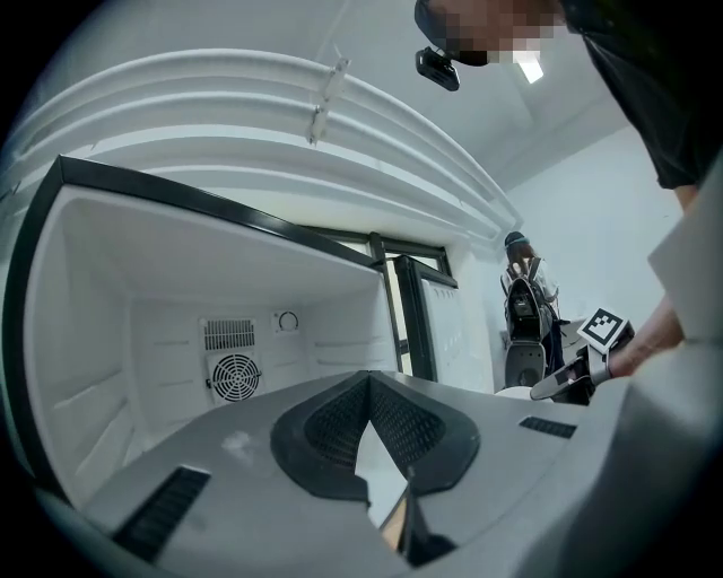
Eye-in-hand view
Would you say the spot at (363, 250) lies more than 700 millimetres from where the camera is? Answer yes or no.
yes
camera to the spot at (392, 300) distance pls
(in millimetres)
~299 millimetres
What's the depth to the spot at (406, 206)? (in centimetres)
~121.9 centimetres
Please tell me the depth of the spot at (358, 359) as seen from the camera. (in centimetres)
~30.5 centimetres
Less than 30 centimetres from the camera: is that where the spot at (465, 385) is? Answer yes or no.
no
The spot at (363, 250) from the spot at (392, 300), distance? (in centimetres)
~106.8 centimetres
